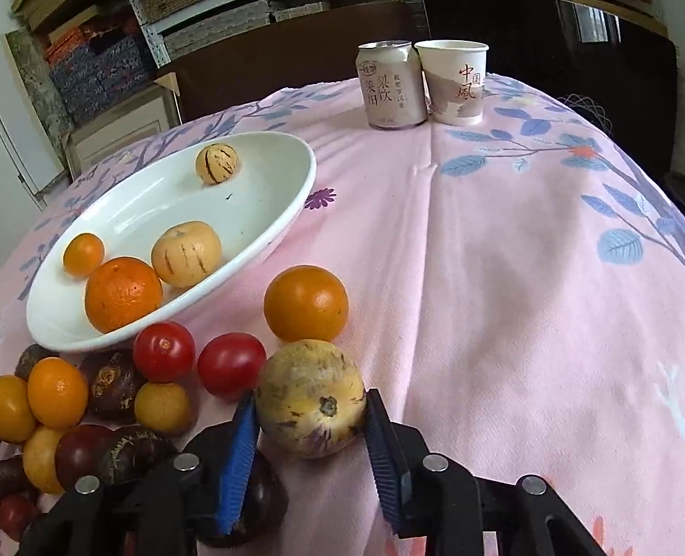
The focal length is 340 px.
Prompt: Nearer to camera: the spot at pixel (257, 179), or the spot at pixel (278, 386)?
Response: the spot at pixel (278, 386)

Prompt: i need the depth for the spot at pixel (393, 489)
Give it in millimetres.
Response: 69 millimeters

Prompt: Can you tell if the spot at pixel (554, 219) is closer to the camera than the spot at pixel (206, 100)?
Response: yes

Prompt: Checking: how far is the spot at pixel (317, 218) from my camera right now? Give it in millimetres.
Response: 226 millimeters

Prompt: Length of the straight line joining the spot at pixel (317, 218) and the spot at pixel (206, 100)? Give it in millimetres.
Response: 1085 millimeters

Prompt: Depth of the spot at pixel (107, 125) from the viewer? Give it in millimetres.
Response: 1011 millimeters

